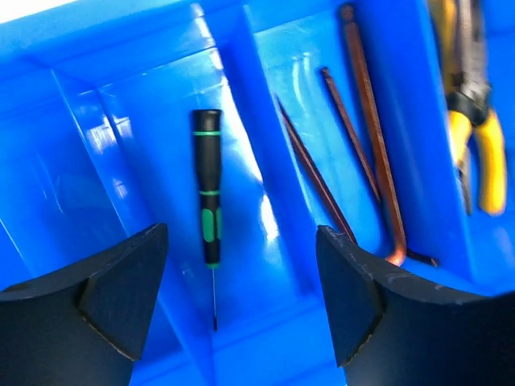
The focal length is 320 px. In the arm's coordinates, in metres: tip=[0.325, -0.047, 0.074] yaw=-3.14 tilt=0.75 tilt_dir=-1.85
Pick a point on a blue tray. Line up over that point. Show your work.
Blue tray: at (105, 80)
Spot straight below the gripper: (222, 208)
Offset right in the image ≈ -0.063 m
Offset up in the image ≈ 0.075 m
Image right, in the arm's axes = (cos(yaw), sin(yaw)) = (cos(-3.14), sin(-3.14)) = (-1.000, -0.002)
Image up, in the arm's axes = (-sin(yaw), cos(yaw)) = (0.002, -1.000)
Move = offset right · image right + offset up · image up = -0.063 · (-1.000, -0.002) + 0.075 · (0.002, -1.000) = (0.063, -0.075) m
Target = tip + move = (0.325, -0.047) + (0.063, -0.075) = (0.388, -0.122) m
Distance to move = √(0.063² + (-0.075)²) = 0.098 m
Already lined up (within 0.02 m)? 0.098 ≥ 0.02, so no
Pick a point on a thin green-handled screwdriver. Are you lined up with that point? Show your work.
Thin green-handled screwdriver: at (206, 120)
Spot straight below the gripper: (222, 208)
Offset right in the image ≈ -0.010 m
Offset up in the image ≈ 0.054 m
Image right, in the arm's axes = (cos(yaw), sin(yaw)) = (cos(-3.14), sin(-3.14)) = (-1.000, -0.002)
Image up, in the arm's axes = (-sin(yaw), cos(yaw)) = (0.002, -1.000)
Move = offset right · image right + offset up · image up = -0.010 · (-1.000, -0.002) + 0.054 · (0.002, -1.000) = (0.010, -0.054) m
Target = tip + move = (0.325, -0.047) + (0.010, -0.054) = (0.335, -0.101) m
Distance to move = √(0.010² + (-0.054)²) = 0.055 m
Lined up (within 0.02 m)? 0.055 ≥ 0.02, so no
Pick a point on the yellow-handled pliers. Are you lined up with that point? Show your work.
Yellow-handled pliers: at (472, 114)
Spot straight below the gripper: (222, 208)
Offset right in the image ≈ 0.159 m
Offset up in the image ≈ 0.060 m
Image right, in the arm's axes = (cos(yaw), sin(yaw)) = (cos(-3.14), sin(-3.14)) = (-1.000, -0.002)
Image up, in the arm's axes = (-sin(yaw), cos(yaw)) = (0.002, -1.000)
Move = offset right · image right + offset up · image up = 0.159 · (-1.000, -0.002) + 0.060 · (0.002, -1.000) = (-0.159, -0.060) m
Target = tip + move = (0.325, -0.047) + (-0.159, -0.060) = (0.166, -0.107) m
Distance to move = √((-0.159)² + (-0.060)²) = 0.170 m
Lined up (within 0.02 m)? 0.170 ≥ 0.02, so no
